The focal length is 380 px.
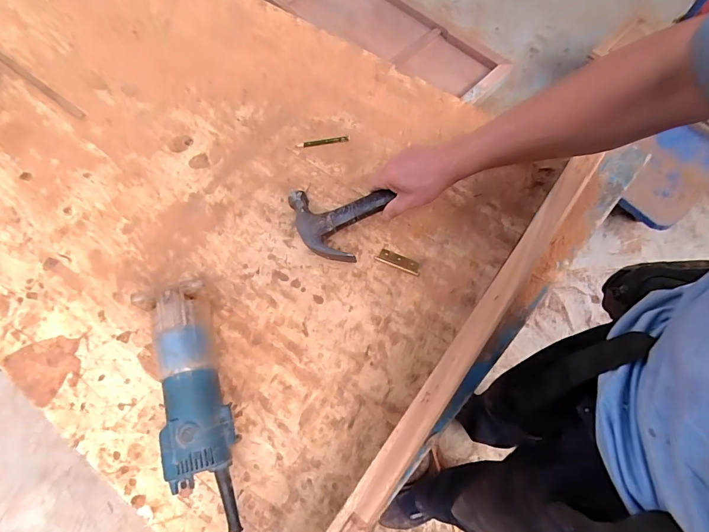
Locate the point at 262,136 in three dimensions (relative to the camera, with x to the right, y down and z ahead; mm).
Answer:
(-160, -224, 656)

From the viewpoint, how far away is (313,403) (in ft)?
1.627

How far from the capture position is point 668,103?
0.332 meters

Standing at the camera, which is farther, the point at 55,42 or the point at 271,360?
the point at 55,42

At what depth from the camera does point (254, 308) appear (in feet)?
1.782

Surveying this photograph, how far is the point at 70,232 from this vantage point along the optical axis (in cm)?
59.3

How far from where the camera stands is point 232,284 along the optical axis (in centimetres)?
55.7

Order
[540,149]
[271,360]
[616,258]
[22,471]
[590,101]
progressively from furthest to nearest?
[616,258]
[22,471]
[271,360]
[540,149]
[590,101]

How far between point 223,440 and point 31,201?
0.516 m

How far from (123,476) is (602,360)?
56.1 centimetres

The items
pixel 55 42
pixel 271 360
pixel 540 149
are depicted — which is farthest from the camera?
pixel 55 42

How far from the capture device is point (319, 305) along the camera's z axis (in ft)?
1.791

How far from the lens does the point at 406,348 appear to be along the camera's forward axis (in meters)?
0.518

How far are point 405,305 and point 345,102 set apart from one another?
387 mm

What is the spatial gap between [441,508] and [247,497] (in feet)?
2.163

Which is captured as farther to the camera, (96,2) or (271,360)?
(96,2)

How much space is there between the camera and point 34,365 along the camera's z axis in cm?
51.7

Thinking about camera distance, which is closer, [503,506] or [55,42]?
[503,506]

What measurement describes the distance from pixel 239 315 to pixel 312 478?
0.767ft

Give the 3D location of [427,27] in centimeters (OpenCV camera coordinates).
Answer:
(28.6, -93.1, 147.8)

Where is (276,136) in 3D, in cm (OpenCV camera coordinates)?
(-13.3, -22.1, 64.8)

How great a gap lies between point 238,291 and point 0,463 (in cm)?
115.1

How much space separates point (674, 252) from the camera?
1.346 m
